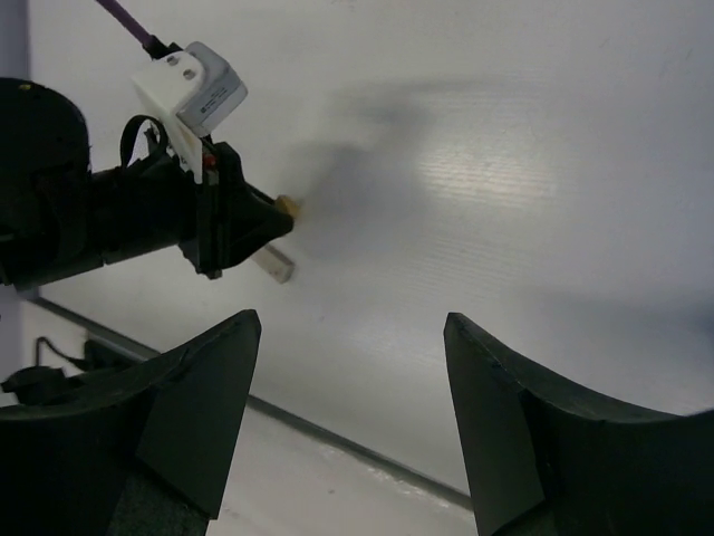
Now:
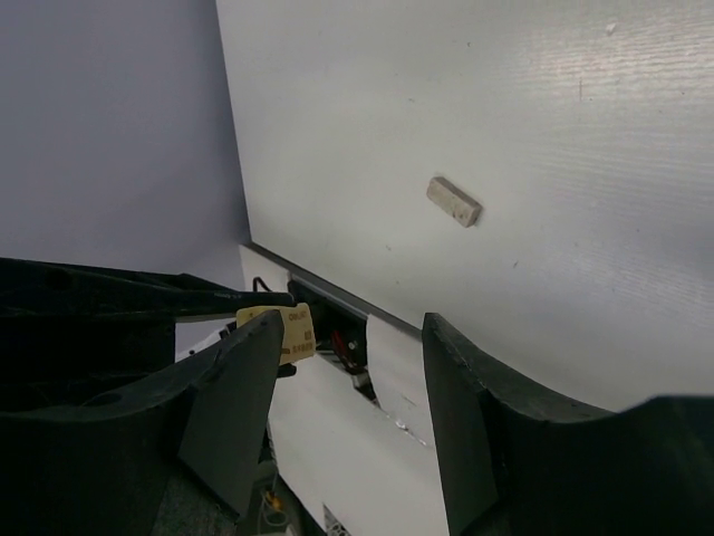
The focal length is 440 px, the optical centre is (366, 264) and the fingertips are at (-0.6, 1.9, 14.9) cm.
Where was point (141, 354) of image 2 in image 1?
out of view
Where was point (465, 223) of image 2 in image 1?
[280, 280]
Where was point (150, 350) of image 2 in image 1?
out of view
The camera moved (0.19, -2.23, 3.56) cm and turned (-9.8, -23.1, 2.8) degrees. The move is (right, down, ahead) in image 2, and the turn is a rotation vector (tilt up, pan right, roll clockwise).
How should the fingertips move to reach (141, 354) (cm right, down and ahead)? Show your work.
Match in image 1: out of view, so can't triangulate
Depth ≈ 19.0 cm
Right of the camera ≈ -9.9 cm
Down from the camera ≈ 3.9 cm
From the fingertips = (right, down, depth) − fingertips = (-9.9, 3.9, 19.0) − (-0.6, 1.9, 14.9) = (-9.3, 2.0, 4.1) cm
Between the fingers? no
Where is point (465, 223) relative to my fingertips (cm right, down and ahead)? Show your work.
Match in image 1: (280, 280)
Lens distortion: small
With the camera's turn undone = (280, 280) rotated by (9.8, 23.1, -2.8) degrees = (459, 203)
Parallax in y = 203 − 223 = -20 px
Pixels from centre = 203 − 264 = -61 px
Depth = (focal length × move down − pixels from centre × move ahead) ÷ parallax = (440 × (-2.23) − (-61) × 3.56) ÷ (-20) = (-981.2 − (-217.16)) ÷ (-20) = -764.04 ÷ (-20) = 38.2 cm
Right of the camera = (x − centre x) × depth ÷ focal length = (465 − 366) × 38.2 ÷ 440 = 8.6 cm
Down from the camera = (y − centre y) × depth ÷ focal length = (223 − 264) × 38.2 ÷ 440 = -3.6 cm
From the fingertips = (right, down, depth) − fingertips = (8.6, -3.6, 38.2) − (-0.6, 1.9, 14.9) = (9.2, -5.5, 23.3) cm
Between the fingers? no
